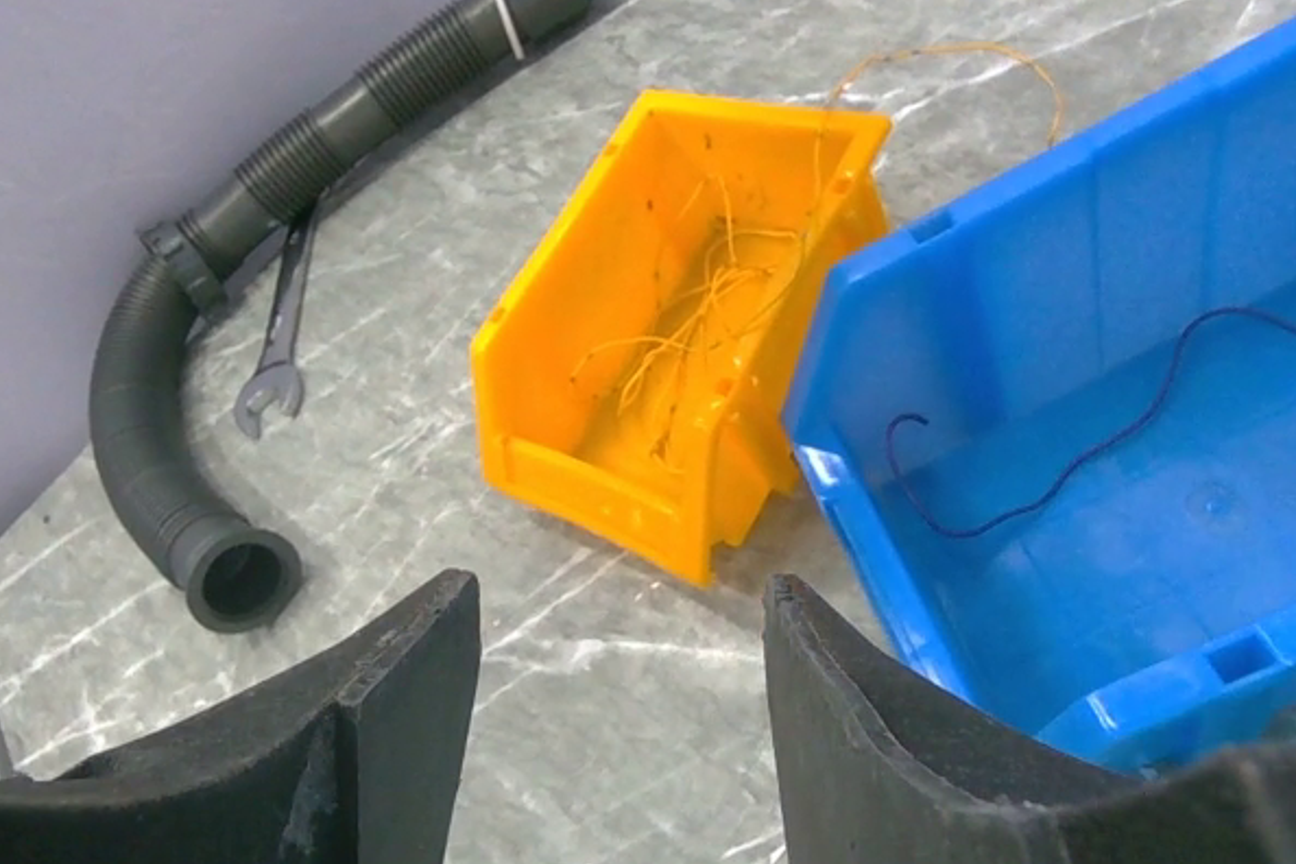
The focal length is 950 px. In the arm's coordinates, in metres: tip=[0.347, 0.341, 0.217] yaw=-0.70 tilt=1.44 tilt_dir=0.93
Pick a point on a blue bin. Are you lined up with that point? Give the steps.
Blue bin: pixel (1244, 566)
Spot straight below the gripper: (892, 833)
Offset right in the picture ≈ 0.122 m
Offset up in the picture ≈ 0.070 m
Picture right, in the arm's axes = (cos(yaw), sin(yaw)) = (cos(-0.70), sin(-0.70)) = (0.765, -0.644)
Picture up, in the arm's axes = (-sin(yaw), cos(yaw)) = (0.644, 0.765)
Move = offset right * picture right + offset up * picture up = 0.122 * (0.765, -0.644) + 0.070 * (0.644, 0.765) = (0.138, -0.025) m
Goal = tip + move = (0.347, 0.341) + (0.138, -0.025) = (0.485, 0.316) m
Distance to move = sqrt(0.138^2 + (-0.025)^2) = 0.140 m
Lined up (within 0.02 m)? 0.140 >= 0.02, so no
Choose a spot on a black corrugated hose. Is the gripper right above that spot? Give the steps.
Black corrugated hose: pixel (223, 559)
Spot straight below the gripper: (892, 833)
Offset right in the picture ≈ -0.291 m
Offset up in the picture ≈ 0.139 m
Picture right, in the arm's axes = (cos(yaw), sin(yaw)) = (cos(-0.70), sin(-0.70)) = (0.765, -0.644)
Picture up, in the arm's axes = (-sin(yaw), cos(yaw)) = (0.644, 0.765)
Move = offset right * picture right + offset up * picture up = -0.291 * (0.765, -0.644) + 0.139 * (0.644, 0.765) = (-0.133, 0.294) m
Goal = tip + move = (0.347, 0.341) + (-0.133, 0.294) = (0.214, 0.635) m
Distance to move = sqrt((-0.133)^2 + 0.294^2) = 0.323 m
Lined up (within 0.02 m)? 0.323 >= 0.02, so no
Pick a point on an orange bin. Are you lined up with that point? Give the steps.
Orange bin: pixel (640, 341)
Spot straight below the gripper: (892, 833)
Offset right in the picture ≈ -0.087 m
Offset up in the picture ≈ 0.224 m
Picture right, in the arm's axes = (cos(yaw), sin(yaw)) = (cos(-0.70), sin(-0.70)) = (0.765, -0.644)
Picture up, in the arm's axes = (-sin(yaw), cos(yaw)) = (0.644, 0.765)
Move = offset right * picture right + offset up * picture up = -0.087 * (0.765, -0.644) + 0.224 * (0.644, 0.765) = (0.078, 0.227) m
Goal = tip + move = (0.347, 0.341) + (0.078, 0.227) = (0.425, 0.568) m
Distance to move = sqrt(0.078^2 + 0.227^2) = 0.240 m
Lined up (within 0.02 m)? 0.240 >= 0.02, so no
